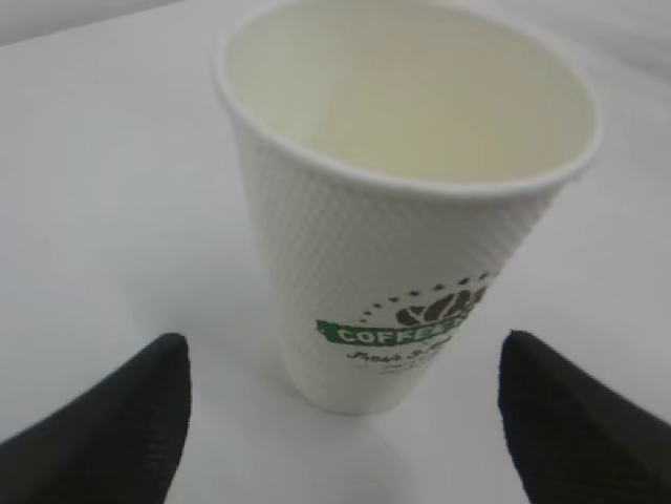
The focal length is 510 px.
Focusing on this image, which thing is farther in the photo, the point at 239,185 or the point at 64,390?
the point at 239,185

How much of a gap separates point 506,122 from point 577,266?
130 millimetres

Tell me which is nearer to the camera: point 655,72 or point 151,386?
point 151,386

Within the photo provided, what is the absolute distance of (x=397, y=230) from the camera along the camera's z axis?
0.099 meters

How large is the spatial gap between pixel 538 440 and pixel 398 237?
44mm

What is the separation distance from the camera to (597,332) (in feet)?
0.716

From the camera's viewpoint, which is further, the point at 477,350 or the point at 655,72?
the point at 655,72

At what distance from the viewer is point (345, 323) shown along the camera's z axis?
133mm

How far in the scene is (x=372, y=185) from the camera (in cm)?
9.1

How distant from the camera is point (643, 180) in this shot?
29.8cm

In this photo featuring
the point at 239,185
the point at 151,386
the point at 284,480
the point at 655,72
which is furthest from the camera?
the point at 655,72

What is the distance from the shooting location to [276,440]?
6.89 inches

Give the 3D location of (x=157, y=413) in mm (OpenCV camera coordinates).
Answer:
(-32, 32, 94)

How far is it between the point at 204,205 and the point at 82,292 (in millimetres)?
69

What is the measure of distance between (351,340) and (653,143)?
11.17 inches

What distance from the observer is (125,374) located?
9.3 centimetres

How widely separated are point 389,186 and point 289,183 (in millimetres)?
22

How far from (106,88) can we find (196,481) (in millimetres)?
254

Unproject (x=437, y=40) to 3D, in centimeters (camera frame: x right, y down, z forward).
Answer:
(3.0, -5.7, 15.2)

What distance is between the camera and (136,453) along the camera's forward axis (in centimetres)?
8.5

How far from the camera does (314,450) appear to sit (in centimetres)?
17.3

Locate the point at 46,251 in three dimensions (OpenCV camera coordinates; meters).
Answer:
(-0.126, 0.007, 0.227)

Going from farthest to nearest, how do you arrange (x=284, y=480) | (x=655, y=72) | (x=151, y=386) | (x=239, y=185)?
(x=655, y=72)
(x=239, y=185)
(x=284, y=480)
(x=151, y=386)
